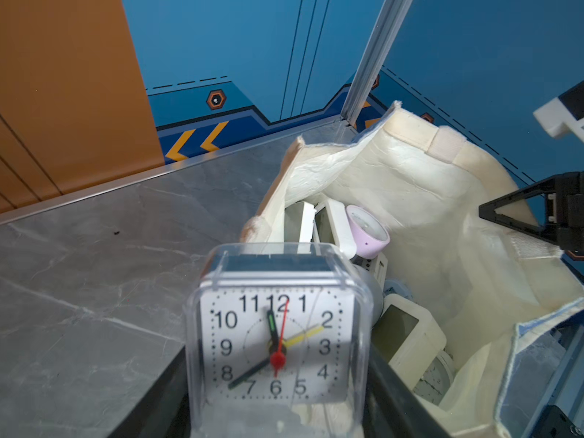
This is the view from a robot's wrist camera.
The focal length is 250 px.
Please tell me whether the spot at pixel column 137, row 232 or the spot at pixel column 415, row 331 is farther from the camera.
the spot at pixel column 137, row 232
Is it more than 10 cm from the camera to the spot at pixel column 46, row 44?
Yes.
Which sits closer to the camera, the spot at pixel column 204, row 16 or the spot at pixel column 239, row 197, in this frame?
The spot at pixel column 204, row 16, by the look of it.
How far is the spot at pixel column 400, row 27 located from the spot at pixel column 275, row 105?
36.2 cm
